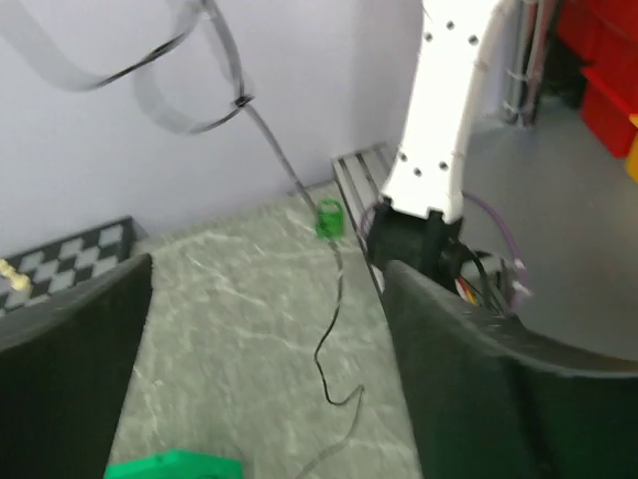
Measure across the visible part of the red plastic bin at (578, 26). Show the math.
Real span ≈ 6.0 cm
Edge pixels: (573, 51), (586, 7)
Span in the image = sqrt((586 - 573)^2 + (51 - 7)^2) = 46 px
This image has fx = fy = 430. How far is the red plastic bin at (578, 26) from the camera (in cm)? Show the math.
Distance from the camera = focal length * real span / span in the image = 430 * 6.0 / 46 = 56.1 cm
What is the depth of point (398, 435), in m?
0.403
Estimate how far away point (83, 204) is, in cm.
69.9
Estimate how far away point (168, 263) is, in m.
0.647
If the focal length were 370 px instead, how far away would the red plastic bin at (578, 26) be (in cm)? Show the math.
Distance from the camera = focal length * real span / span in the image = 370 * 6.0 / 46 = 48.3 cm
